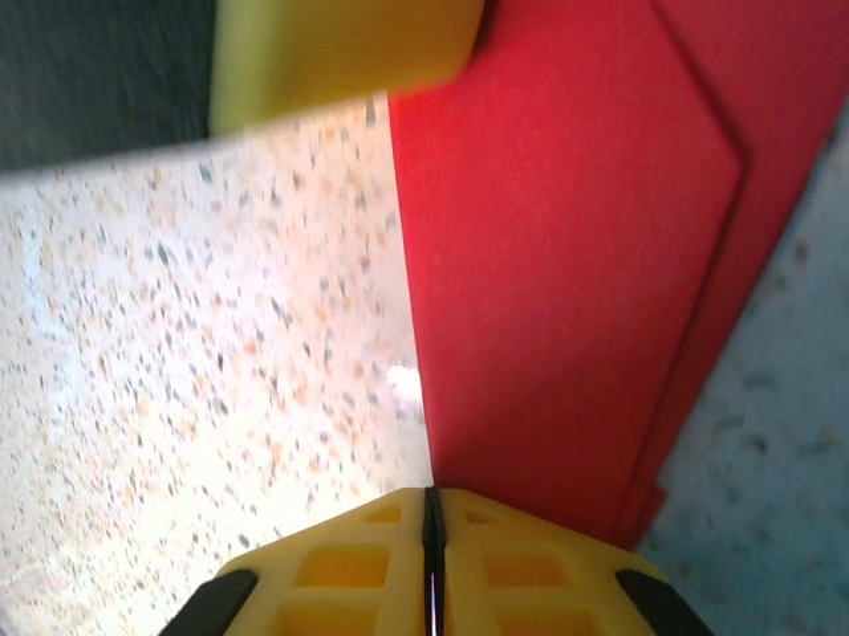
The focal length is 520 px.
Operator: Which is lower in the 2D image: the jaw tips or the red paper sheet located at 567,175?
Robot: the jaw tips
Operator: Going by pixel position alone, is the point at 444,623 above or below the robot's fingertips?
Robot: below
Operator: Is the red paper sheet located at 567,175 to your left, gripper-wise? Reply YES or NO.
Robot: NO
